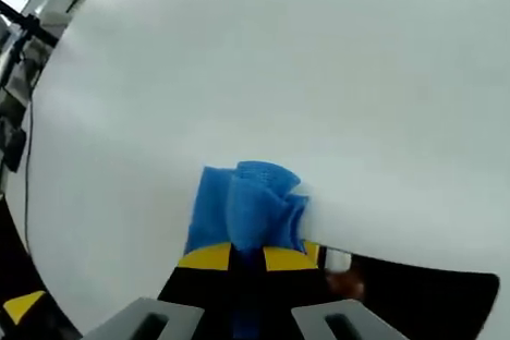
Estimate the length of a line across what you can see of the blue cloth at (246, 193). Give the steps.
Physical span: about 4.4 cm
Edges: (246, 161), (246, 251)
Span in pixels = 251 - 161 = 90 px
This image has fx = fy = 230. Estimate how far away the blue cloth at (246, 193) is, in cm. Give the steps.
Distance = focal length * physical span / span in pixels = 230 * 4.4 / 90 = 11.2 cm
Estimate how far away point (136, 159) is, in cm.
18.7
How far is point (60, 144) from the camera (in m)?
0.251
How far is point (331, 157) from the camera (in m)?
0.134
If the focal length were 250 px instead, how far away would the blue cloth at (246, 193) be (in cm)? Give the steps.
Distance = focal length * physical span / span in pixels = 250 * 4.4 / 90 = 12.2 cm
